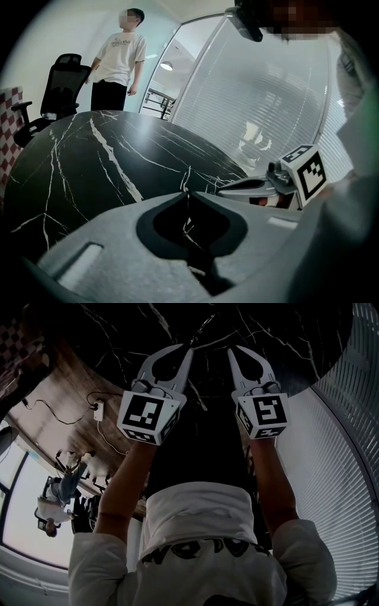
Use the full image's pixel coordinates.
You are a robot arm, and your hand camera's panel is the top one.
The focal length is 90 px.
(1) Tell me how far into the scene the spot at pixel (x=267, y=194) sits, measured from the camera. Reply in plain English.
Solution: Measured from the camera, the spot at pixel (x=267, y=194) is 0.098 metres away.
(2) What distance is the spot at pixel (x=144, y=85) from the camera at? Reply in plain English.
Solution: From where the picture was taken, the spot at pixel (x=144, y=85) is about 1.182 metres away.
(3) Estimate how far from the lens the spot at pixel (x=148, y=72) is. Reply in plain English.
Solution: The spot at pixel (x=148, y=72) sits 1.080 metres from the camera.
